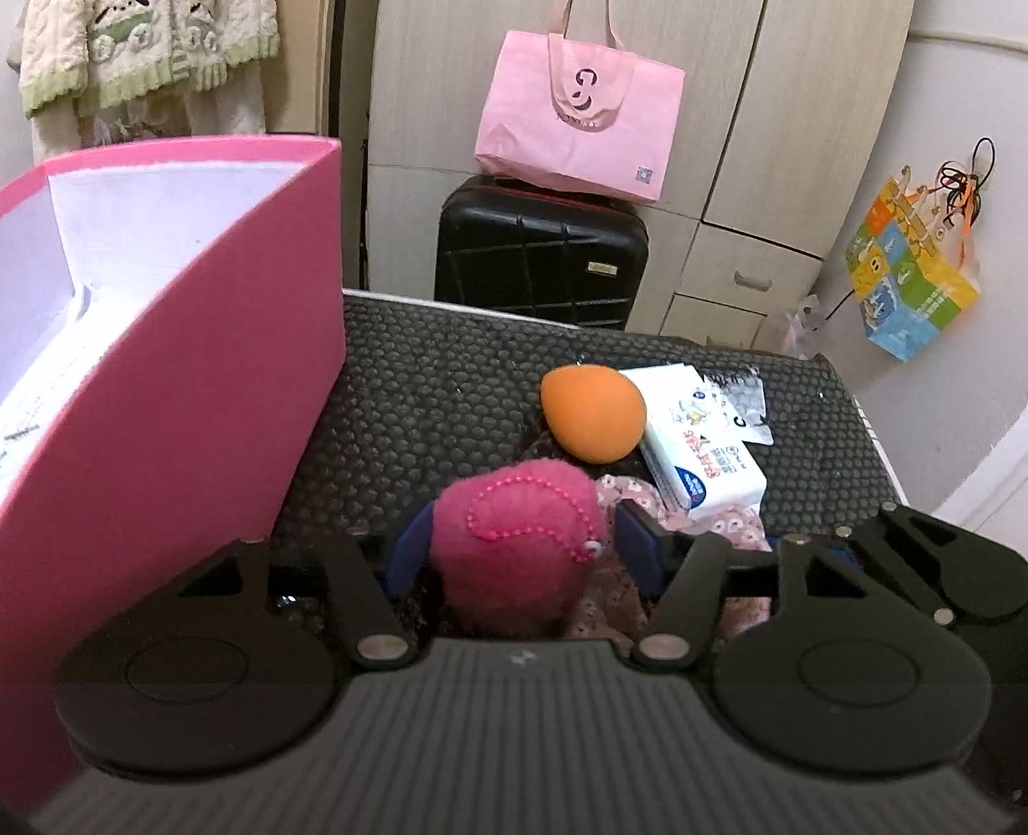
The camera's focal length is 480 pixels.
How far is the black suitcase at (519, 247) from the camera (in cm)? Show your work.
Actual span ≈ 34.7 cm
Opposite edges: (438, 233), (645, 269)
Span in pixels = sqrt((645 - 438)^2 + (269 - 233)^2) = 210 px
Depth = focal length * actual span / span in pixels = 480 * 34.7 / 210 = 79.3 cm
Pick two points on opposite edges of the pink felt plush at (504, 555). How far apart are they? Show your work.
Actual span ≈ 5.2 cm
Opposite edges: (439, 575), (607, 524)
Span in pixels = sqrt((607 - 439)^2 + (575 - 524)^2) = 176 px
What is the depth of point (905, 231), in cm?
54.5
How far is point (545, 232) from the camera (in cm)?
72.6
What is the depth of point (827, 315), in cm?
92.1
